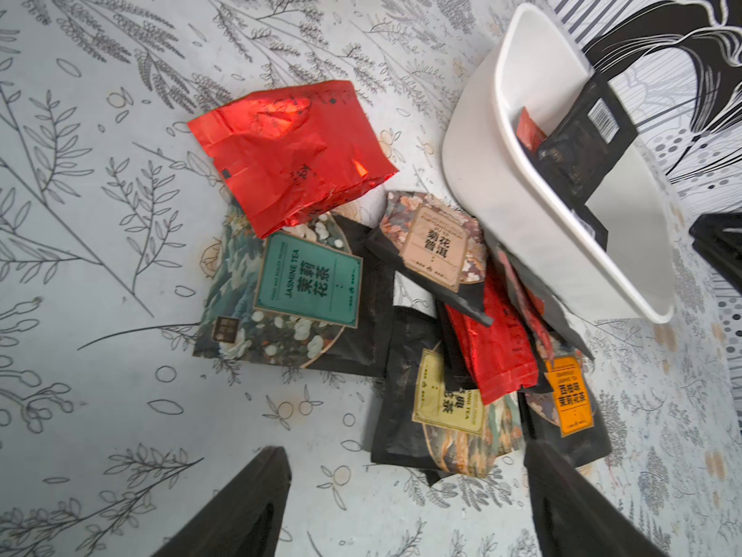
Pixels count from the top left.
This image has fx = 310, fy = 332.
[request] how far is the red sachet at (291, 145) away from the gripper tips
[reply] 13.1 cm
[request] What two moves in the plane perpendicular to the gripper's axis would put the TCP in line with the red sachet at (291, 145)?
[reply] left: 5.0 cm, then up: 7.4 cm
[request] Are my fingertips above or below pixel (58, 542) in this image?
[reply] above
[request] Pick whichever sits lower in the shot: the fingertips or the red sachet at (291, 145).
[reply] the fingertips
